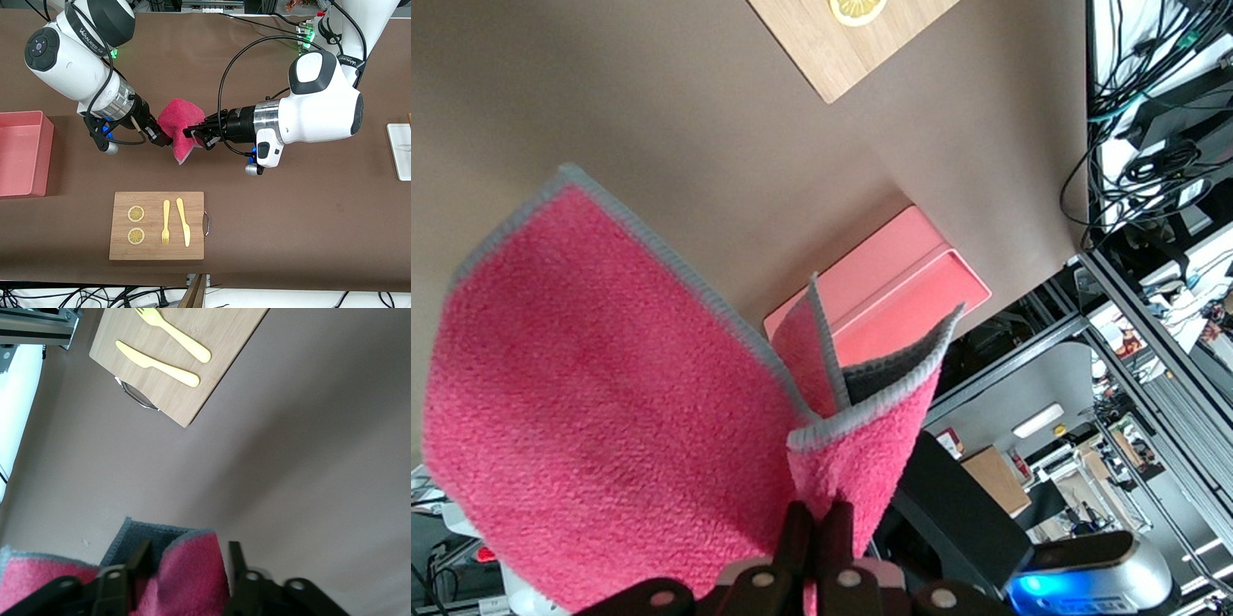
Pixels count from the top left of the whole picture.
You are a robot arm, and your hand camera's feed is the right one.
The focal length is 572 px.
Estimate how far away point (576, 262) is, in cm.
17.9
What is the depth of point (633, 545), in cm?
17.0
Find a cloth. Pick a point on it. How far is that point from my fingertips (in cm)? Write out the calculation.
Where the fingertips would meet: at (819, 534), depth: about 16.4 cm
Cloth: at (601, 387), depth: about 17.5 cm
Forward = object depth - fingertip depth = 17.5 - 16.4 = 1.1 cm
Right of the fingertips: about -6.8 cm
Down from the fingertips: about -4.1 cm
Total distance = sqrt(forward^2 + right^2 + down^2) = sqrt(1.1^2 + (-6.8)^2 + (-4.1)^2) = 8.0 cm
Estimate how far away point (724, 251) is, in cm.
67.7
